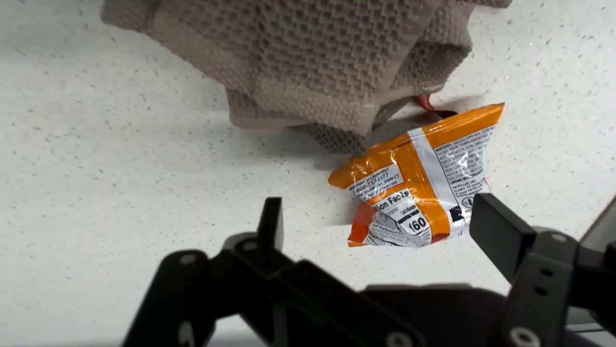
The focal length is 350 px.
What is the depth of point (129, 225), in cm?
29.1
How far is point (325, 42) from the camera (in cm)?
15.0
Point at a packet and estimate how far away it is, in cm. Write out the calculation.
Position in the image: (419, 188)
Edges: (411, 129), (446, 238)
Apparent size = sqrt((446 - 411)^2 + (238 - 129)^2) = 114 px
Real size: about 7.8 cm
Distance = focal length * real size / apparent size = 350 * 7.8 / 114 = 23.9 cm
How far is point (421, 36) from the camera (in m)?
0.158
